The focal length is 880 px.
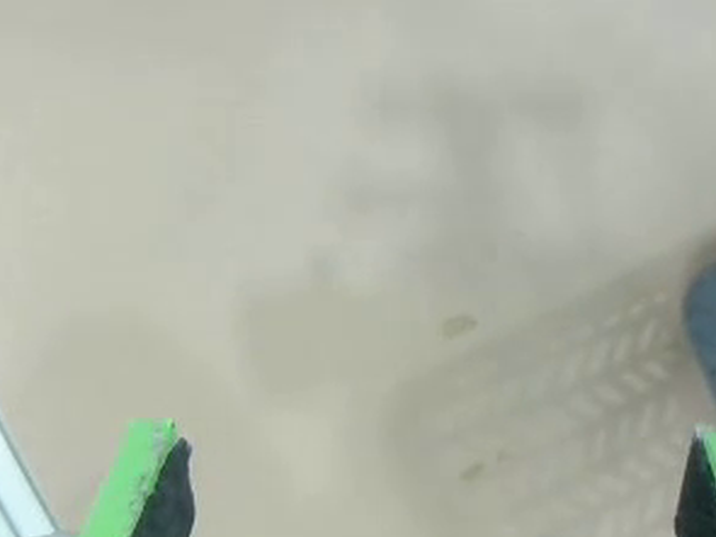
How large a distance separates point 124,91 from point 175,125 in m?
0.025

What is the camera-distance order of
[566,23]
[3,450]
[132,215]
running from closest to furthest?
1. [566,23]
2. [132,215]
3. [3,450]

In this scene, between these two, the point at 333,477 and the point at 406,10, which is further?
the point at 333,477

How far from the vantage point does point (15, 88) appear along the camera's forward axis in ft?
1.098

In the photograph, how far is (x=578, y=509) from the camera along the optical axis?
33.9 centimetres

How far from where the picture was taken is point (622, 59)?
0.316m

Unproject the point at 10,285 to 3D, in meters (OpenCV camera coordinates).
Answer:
(-0.142, 0.008, 0.344)

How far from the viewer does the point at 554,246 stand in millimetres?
327

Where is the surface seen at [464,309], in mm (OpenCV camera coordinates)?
(40, 16, 332)

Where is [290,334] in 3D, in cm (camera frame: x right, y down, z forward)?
(-2.6, 2.5, 33.9)

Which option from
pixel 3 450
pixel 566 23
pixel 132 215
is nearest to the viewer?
pixel 566 23

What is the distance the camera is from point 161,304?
0.341 m

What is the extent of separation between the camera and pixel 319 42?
0.324m

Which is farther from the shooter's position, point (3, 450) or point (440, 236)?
point (3, 450)

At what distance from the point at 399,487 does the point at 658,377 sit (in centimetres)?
11.1

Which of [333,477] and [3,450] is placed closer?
[333,477]

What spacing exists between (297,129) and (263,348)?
0.085 m

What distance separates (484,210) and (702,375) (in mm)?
110

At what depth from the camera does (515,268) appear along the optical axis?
0.329 meters

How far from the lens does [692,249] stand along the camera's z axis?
1.061 ft

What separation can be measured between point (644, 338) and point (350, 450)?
0.122 metres

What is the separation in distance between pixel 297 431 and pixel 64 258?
115mm

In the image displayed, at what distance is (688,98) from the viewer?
1.038 feet
